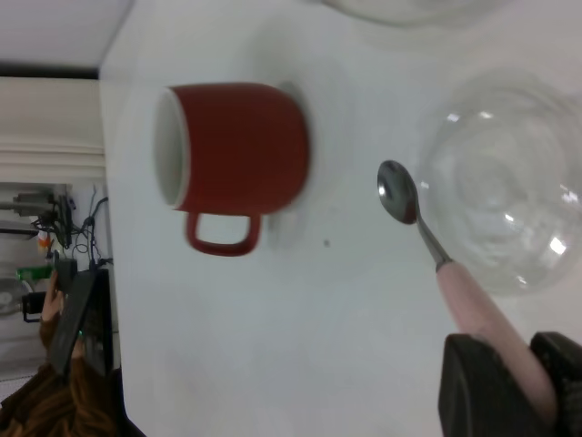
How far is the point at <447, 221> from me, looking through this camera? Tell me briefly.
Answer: Along the camera's viewing axis, the point at <447, 221> is 27.1 cm out.
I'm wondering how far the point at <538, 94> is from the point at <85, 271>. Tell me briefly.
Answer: Between the point at <85, 271> and the point at <538, 94>, the distance is 145.8 cm.
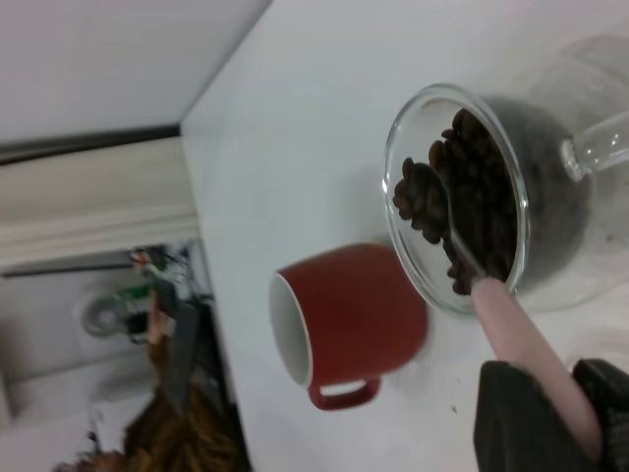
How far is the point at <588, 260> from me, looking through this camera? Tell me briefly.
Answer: Along the camera's viewing axis, the point at <588, 260> is 26.7 cm out.
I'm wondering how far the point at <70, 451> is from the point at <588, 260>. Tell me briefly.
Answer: Between the point at <588, 260> and the point at <70, 451>, the distance is 321.4 cm.
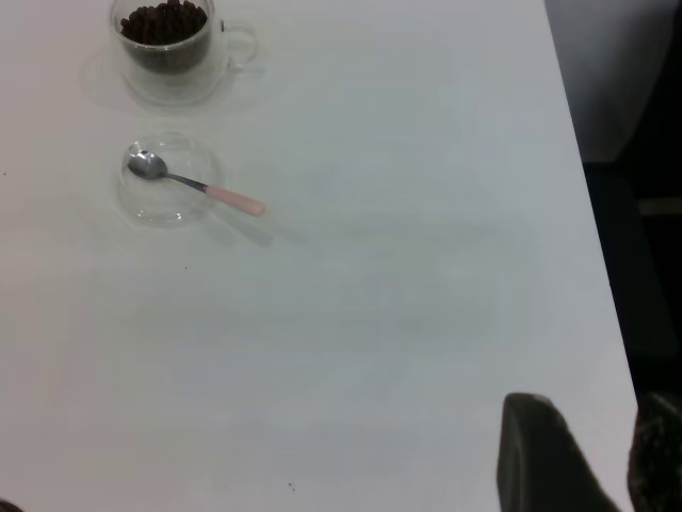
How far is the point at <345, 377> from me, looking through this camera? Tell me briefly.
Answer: Along the camera's viewing axis, the point at <345, 377> is 47.3 cm out.
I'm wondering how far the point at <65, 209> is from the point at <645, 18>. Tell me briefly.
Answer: Between the point at <645, 18> and the point at <65, 209>, the distance is 75.2 cm.
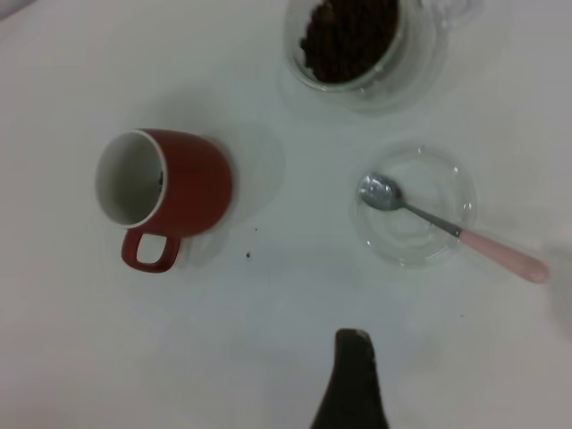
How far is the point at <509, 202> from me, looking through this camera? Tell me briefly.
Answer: Along the camera's viewing axis, the point at <509, 202> is 37.2 cm out.
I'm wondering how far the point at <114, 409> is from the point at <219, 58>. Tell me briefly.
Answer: Between the point at <219, 58> and the point at <114, 409>, the distance is 36.2 cm.
